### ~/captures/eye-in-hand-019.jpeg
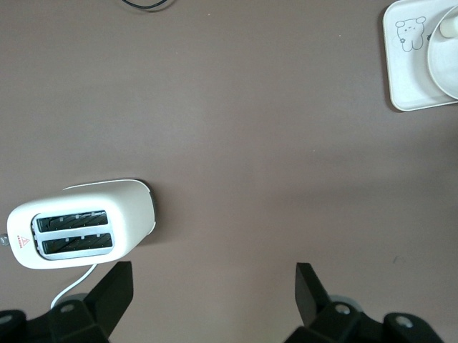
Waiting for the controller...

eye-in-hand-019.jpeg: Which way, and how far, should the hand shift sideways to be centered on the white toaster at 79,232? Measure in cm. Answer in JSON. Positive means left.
{"left_cm": 27}
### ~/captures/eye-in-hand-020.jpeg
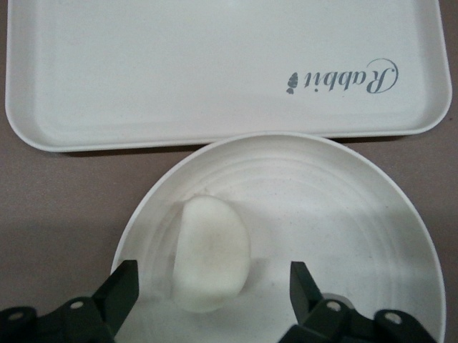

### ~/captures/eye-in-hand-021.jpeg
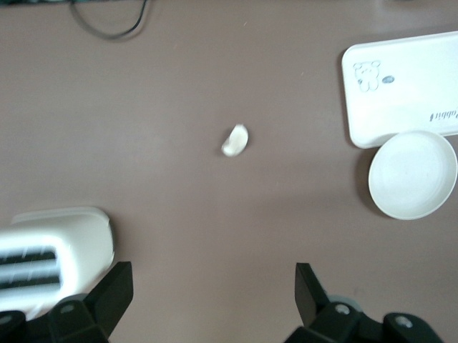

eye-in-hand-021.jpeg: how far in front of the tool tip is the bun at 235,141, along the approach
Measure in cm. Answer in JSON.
{"value_cm": 43}
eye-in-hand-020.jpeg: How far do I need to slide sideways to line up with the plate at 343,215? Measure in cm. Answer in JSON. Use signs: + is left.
{"left_cm": -9}
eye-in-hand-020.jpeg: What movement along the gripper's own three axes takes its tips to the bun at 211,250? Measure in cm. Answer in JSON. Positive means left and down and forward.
{"left_cm": 0, "down_cm": -2, "forward_cm": -1}
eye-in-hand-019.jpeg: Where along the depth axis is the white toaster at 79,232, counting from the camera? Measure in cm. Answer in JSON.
{"value_cm": 51}
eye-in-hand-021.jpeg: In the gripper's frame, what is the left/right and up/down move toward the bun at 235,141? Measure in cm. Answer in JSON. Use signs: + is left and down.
{"left_cm": -2, "down_cm": -10}
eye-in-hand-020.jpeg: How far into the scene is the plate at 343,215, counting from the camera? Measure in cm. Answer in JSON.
{"value_cm": 18}
